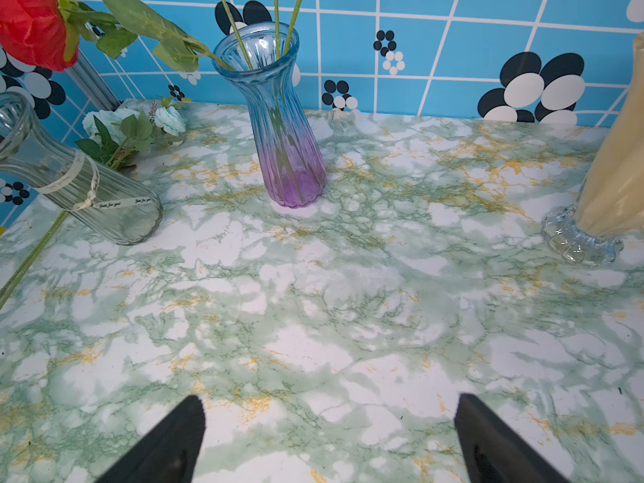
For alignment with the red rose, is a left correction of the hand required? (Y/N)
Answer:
Y
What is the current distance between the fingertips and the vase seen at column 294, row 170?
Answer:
36.2 centimetres
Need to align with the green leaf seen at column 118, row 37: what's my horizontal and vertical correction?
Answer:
20.5 centimetres to the left / 13.7 centimetres up
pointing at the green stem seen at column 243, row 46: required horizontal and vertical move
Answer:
9.7 centimetres to the left / 13.7 centimetres up
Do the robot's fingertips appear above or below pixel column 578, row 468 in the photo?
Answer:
above
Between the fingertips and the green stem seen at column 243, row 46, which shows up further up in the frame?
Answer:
the green stem seen at column 243, row 46
